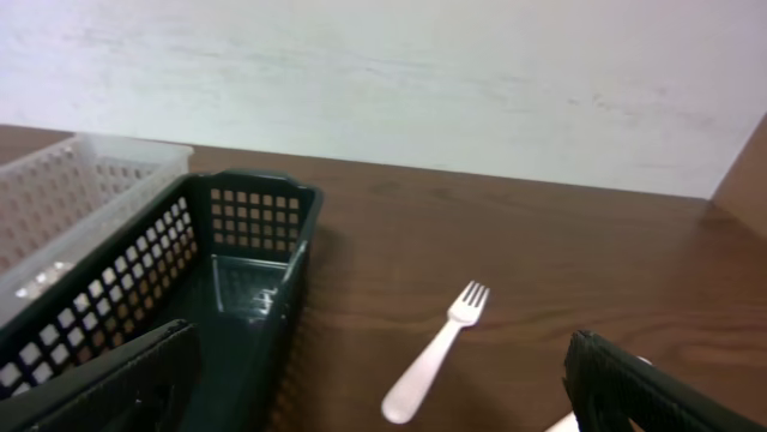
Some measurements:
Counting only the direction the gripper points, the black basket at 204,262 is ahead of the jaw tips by 24.1 centimeters.
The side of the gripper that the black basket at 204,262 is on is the left.
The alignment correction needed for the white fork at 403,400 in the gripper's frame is 1.5 centimeters to the right and 15.7 centimeters down.
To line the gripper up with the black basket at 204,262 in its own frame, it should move 16.8 centimeters to the left and 12.2 centimeters down.
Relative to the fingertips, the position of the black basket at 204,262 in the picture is higher.
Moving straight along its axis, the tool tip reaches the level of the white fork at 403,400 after 11.8 centimeters.
